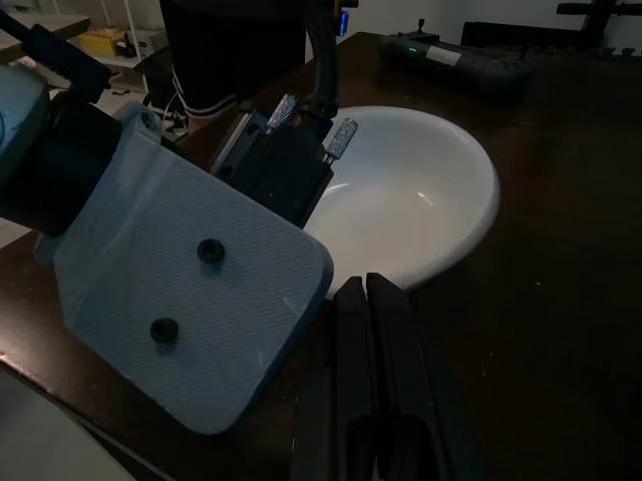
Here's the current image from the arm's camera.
The distance separating the spot at (x=83, y=171) and the white plate at (x=420, y=196) is roughly 21.1 centimeters.
The distance separating the spot at (x=389, y=361) and the spot at (x=252, y=334) is roughly 2.9 centimeters.
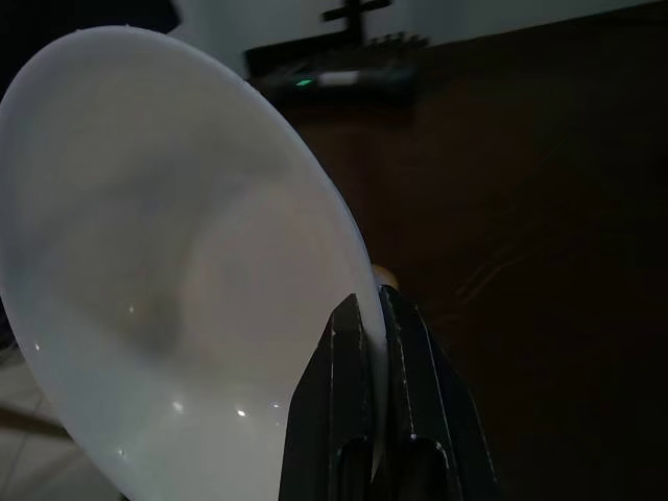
The distance separating the spot at (x=79, y=71) and the tilted white plate at (x=167, y=270) is roughly 7.1 centimeters.
The distance separating the spot at (x=394, y=71) and the spot at (x=21, y=192) is roughly 45.2 centimeters.
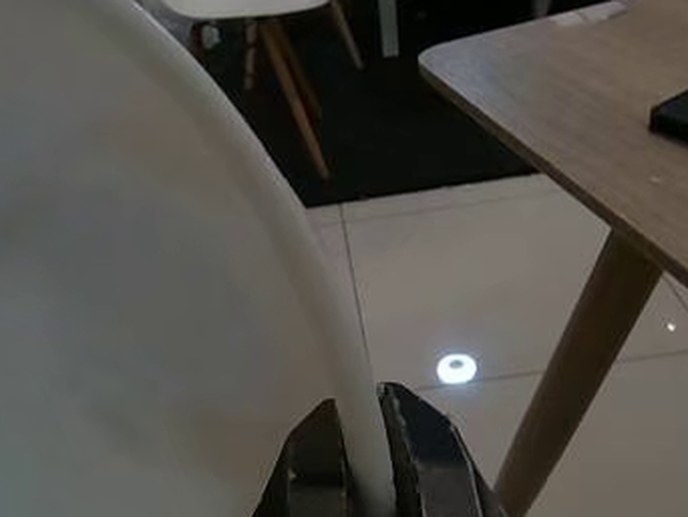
The distance separating the spot at (x=23, y=9) and the spot at (x=608, y=169) is roughly 37.6 centimeters.
The distance separating the spot at (x=449, y=67) and the spot at (x=644, y=240) is roughly 22.4 centimeters.
